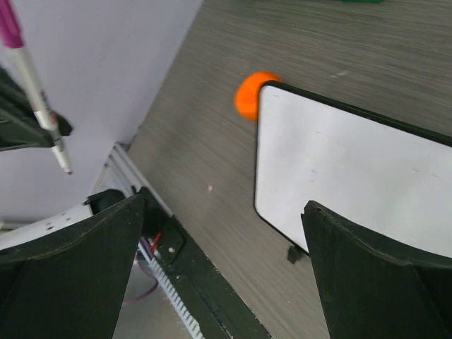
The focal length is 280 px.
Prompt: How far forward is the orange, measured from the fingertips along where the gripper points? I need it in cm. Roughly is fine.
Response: 29cm

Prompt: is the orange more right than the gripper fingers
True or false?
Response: true

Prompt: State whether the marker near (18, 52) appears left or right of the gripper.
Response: left

